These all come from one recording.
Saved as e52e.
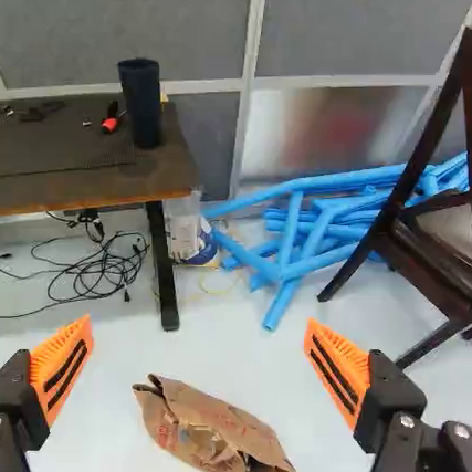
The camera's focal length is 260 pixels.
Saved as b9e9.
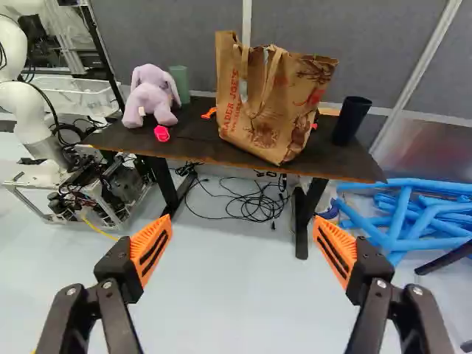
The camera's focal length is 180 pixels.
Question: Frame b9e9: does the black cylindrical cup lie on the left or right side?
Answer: right

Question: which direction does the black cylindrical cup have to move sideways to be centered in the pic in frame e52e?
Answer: right

